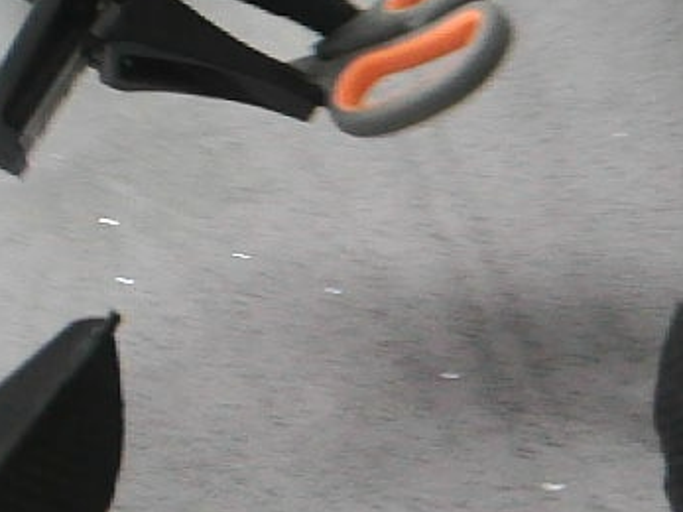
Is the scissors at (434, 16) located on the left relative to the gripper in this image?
no
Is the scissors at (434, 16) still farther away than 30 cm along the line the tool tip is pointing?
no
